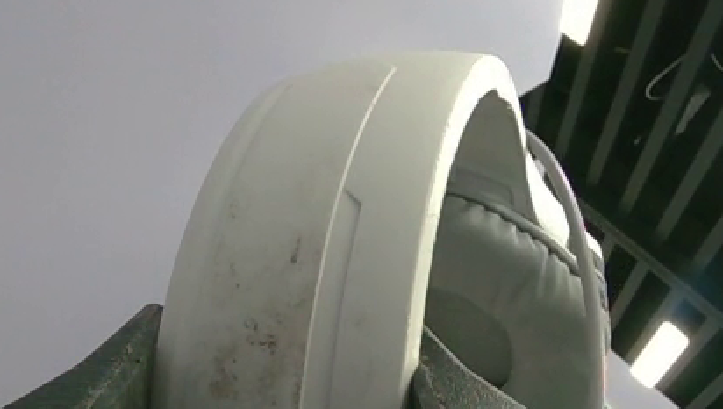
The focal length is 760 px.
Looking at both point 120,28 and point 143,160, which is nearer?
point 120,28

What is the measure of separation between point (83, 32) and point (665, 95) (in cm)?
185.6

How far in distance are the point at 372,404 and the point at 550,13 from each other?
0.999 metres

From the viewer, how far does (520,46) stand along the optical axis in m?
1.033

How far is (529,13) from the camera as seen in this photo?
99.5 centimetres

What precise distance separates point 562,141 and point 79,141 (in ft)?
6.958

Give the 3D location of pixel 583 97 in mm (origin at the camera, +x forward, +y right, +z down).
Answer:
(2368, 672, -324)

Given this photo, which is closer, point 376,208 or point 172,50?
point 376,208

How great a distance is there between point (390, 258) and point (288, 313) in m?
0.017

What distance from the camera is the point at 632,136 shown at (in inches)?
91.45

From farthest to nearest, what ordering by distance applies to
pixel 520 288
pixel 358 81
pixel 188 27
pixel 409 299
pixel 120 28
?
1. pixel 188 27
2. pixel 120 28
3. pixel 520 288
4. pixel 358 81
5. pixel 409 299

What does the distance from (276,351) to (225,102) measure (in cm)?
65.8

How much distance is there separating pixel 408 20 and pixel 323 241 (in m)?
0.761

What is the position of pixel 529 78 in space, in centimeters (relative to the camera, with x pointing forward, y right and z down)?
(109.8, 23.5, -17.8)

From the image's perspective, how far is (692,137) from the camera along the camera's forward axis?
2148 mm

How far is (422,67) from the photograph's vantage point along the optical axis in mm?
137

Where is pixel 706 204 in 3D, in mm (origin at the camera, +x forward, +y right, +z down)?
(2269, 999, 2)

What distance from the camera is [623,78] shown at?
7.148ft

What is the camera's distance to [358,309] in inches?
4.19

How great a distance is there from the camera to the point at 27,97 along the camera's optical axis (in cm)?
58.7

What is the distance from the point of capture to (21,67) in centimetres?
56.7

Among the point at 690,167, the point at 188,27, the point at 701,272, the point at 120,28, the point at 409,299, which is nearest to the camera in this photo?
the point at 409,299

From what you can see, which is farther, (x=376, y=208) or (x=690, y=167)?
(x=690, y=167)
